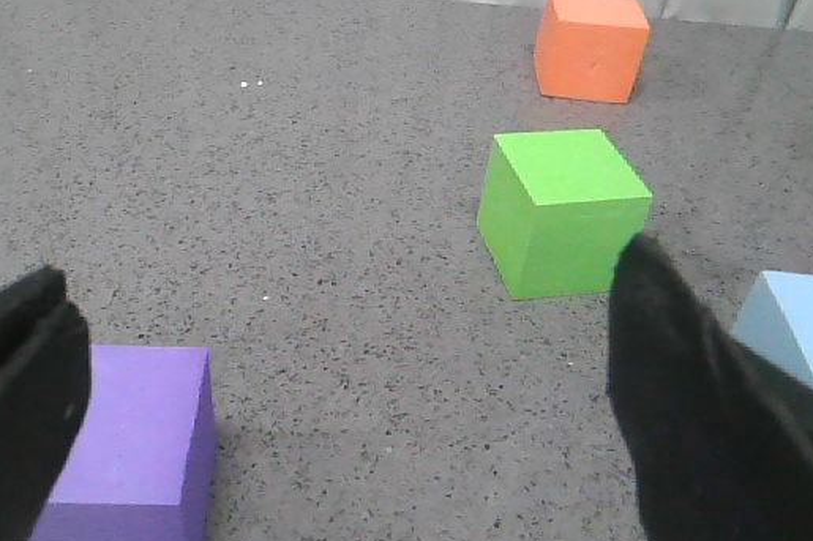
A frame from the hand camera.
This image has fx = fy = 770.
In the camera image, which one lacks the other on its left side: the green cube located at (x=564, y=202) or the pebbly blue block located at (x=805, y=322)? the green cube
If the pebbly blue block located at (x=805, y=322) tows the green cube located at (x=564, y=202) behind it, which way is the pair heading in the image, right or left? right
